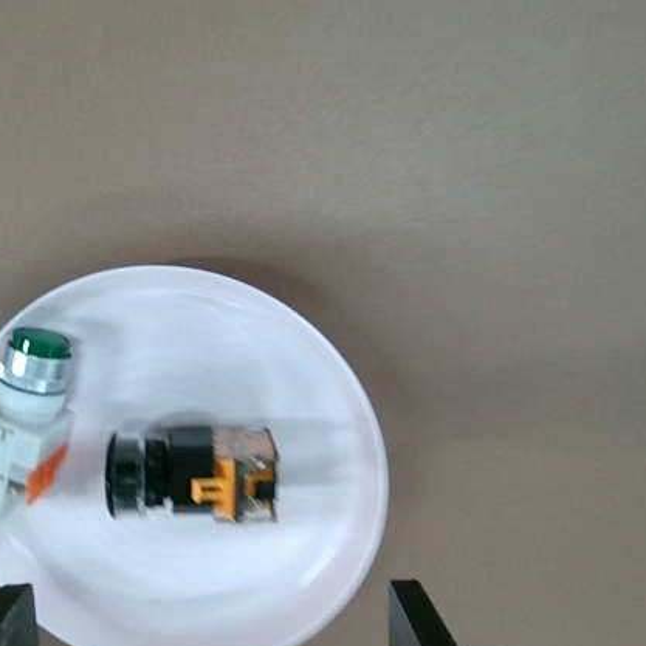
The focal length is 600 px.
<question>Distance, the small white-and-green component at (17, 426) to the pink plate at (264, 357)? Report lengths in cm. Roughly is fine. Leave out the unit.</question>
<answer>10</answer>
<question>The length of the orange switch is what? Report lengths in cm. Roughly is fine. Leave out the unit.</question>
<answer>7</answer>
